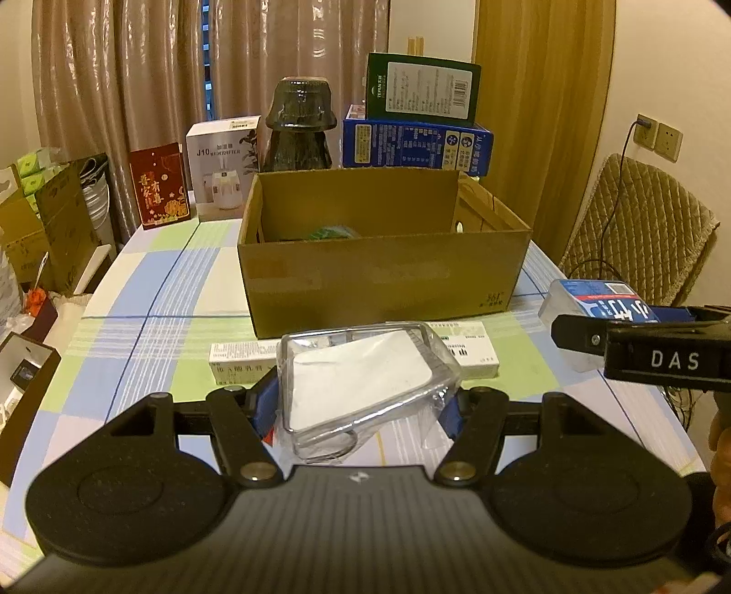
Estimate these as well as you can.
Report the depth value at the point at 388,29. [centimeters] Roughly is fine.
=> Somewhere near 115 cm.
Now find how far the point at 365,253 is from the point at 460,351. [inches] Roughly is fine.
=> About 6 in, straight-line.
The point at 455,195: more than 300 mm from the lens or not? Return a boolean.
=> True
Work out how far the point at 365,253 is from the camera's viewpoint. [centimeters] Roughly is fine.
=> Maybe 34 cm.
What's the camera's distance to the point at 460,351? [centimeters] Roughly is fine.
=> 35 cm or so.
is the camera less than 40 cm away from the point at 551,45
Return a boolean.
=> False
